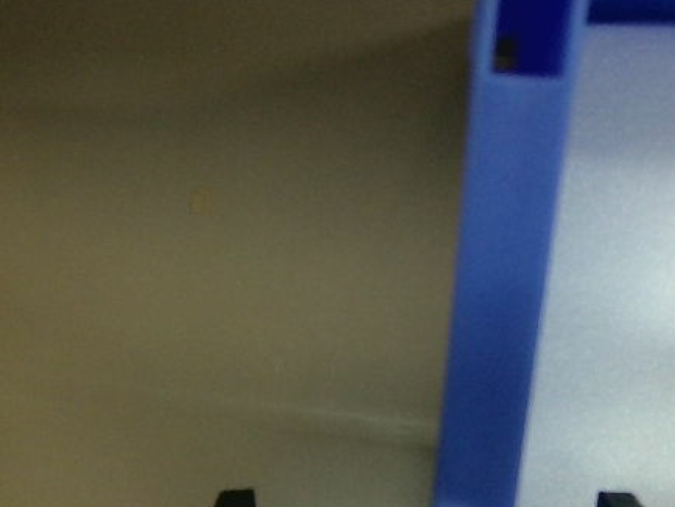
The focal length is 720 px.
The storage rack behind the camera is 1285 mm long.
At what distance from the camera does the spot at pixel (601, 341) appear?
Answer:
22.4 centimetres
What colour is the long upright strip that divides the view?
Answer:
The long upright strip is blue.
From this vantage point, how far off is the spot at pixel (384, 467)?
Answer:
24.4 centimetres
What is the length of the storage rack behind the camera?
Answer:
1285 mm
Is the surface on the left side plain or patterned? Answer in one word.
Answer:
Plain
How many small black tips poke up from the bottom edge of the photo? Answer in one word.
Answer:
Two
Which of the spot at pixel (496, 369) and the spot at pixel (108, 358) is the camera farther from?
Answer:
The spot at pixel (108, 358)
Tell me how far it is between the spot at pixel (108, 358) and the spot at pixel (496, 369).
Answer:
19.2 centimetres
